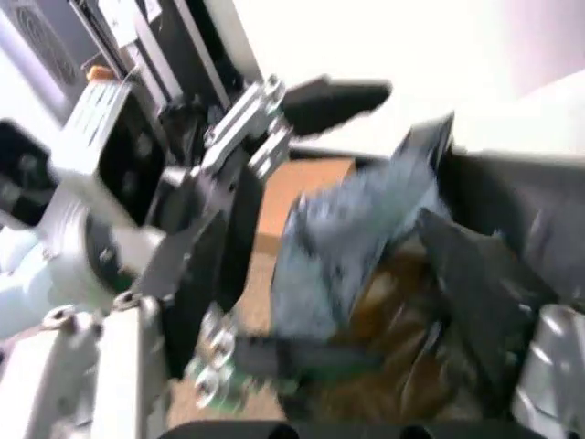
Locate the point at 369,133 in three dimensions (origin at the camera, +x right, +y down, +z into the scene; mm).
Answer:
(168, -139, 623)

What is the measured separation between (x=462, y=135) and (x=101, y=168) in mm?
512

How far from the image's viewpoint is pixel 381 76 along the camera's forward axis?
528 mm

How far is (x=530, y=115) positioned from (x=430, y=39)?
259 mm

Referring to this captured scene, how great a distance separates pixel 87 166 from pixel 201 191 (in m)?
0.062

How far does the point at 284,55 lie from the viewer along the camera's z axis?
675 millimetres

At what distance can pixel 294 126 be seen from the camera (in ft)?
0.626

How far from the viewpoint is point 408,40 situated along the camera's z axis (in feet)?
1.504

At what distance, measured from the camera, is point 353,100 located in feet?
0.558

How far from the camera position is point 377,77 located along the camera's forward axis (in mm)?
533

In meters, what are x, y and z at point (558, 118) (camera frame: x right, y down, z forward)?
(0.196, -0.057, 0.215)

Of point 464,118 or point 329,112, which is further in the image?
point 464,118

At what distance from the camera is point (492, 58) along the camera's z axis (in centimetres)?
39.2

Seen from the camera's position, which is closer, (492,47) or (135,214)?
(135,214)

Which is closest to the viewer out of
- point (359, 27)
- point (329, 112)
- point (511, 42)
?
point (329, 112)

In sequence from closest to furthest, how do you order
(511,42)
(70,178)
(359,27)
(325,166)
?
1. (70,178)
2. (511,42)
3. (359,27)
4. (325,166)

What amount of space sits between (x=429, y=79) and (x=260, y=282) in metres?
0.457

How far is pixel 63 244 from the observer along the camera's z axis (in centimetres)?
21.0

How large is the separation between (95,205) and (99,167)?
23 mm

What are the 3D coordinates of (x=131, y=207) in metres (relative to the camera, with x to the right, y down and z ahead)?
(-0.080, -0.006, 0.151)

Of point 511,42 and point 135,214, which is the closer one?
point 135,214

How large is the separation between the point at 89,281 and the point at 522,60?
50.2cm

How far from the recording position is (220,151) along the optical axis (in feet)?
0.578
